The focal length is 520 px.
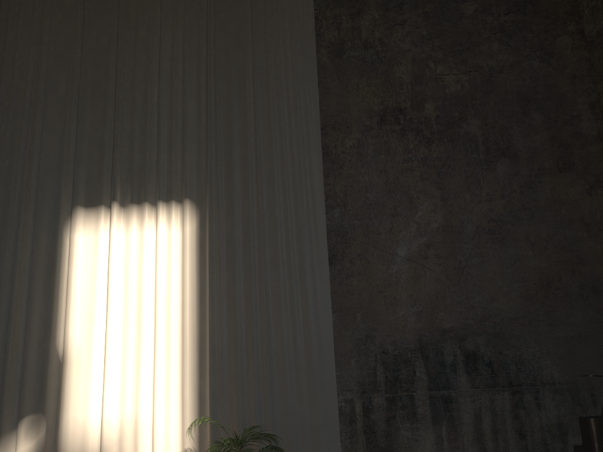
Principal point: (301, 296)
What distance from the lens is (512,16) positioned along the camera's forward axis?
7742mm

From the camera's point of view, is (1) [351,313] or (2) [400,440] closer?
(2) [400,440]

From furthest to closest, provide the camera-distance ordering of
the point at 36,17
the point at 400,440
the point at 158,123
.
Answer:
the point at 36,17 > the point at 158,123 > the point at 400,440

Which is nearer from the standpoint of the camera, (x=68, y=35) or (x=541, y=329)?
(x=541, y=329)

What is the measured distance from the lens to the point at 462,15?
781 cm

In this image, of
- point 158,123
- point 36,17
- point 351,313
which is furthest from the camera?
point 36,17

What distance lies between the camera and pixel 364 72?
304 inches

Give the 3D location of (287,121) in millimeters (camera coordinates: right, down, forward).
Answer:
(-200, -2517, 7464)

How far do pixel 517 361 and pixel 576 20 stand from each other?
518cm

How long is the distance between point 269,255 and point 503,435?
3.76 metres

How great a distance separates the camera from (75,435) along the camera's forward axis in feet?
21.7

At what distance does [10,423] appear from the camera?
6763mm

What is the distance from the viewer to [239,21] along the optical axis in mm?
7892

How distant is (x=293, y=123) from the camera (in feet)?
24.3

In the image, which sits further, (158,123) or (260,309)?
(158,123)

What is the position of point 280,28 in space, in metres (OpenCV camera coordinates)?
(-0.32, -4.04, 7.82)

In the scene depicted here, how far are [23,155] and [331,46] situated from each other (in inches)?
192

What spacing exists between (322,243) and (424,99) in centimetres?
269

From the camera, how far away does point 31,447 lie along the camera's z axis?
6.63 m

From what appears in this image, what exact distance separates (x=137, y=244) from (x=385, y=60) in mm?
4539

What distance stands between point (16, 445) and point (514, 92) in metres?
8.31

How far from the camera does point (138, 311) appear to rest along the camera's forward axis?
695 centimetres

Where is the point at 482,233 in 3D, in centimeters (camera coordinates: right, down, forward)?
(245, -84, 701)
